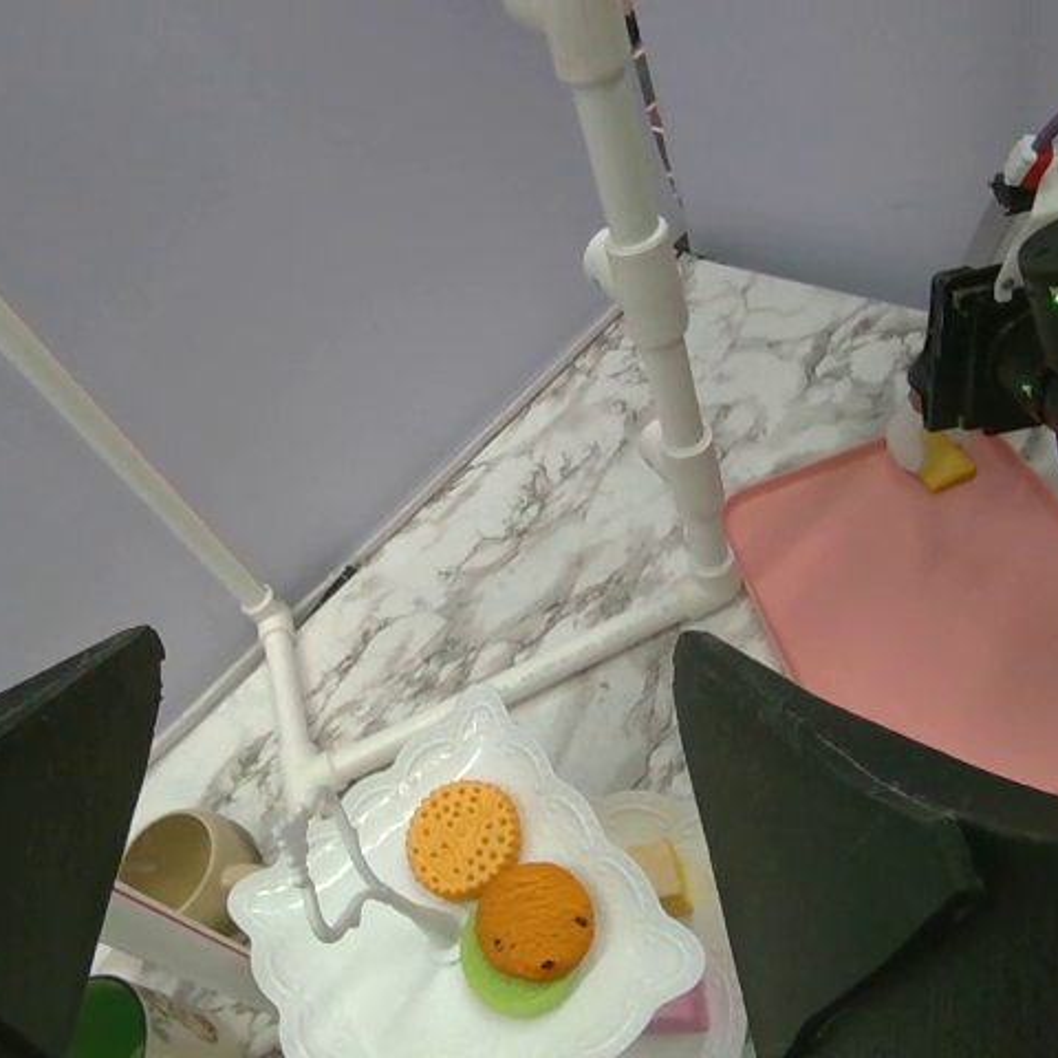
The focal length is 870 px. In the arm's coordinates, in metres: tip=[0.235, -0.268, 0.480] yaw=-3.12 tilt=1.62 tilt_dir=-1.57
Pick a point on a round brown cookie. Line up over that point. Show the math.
Round brown cookie: pixel (463, 832)
Where the gripper would land: (653, 983)
Error right in the picture ≈ -0.066 m
Error up in the picture ≈ 0.062 m
Picture right, in the arm's axes = (cos(yaw), sin(yaw)) = (cos(-3.12), sin(-3.12)) = (-1.000, -0.022)
Picture up, in the arm's axes = (-sin(yaw), cos(yaw)) = (0.022, -1.000)
Move = error right × picture right + error up × picture up = -0.066 × (-1.000, -0.022) + 0.062 × (0.022, -1.000) = (0.067, -0.061) m
Goal = tip + move = (0.235, -0.268) + (0.067, -0.061) = (0.302, -0.329) m
Distance to move = √(0.067² + (-0.061)²) = 0.091 m
Already lined up (within 0.02 m)? 0.091 ≥ 0.02, so no
